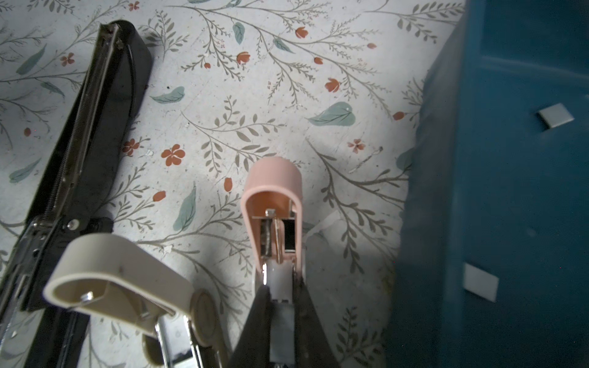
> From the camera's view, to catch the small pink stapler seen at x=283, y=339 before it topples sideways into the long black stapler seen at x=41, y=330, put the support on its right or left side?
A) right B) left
B
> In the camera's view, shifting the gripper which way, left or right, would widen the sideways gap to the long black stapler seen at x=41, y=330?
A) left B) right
B
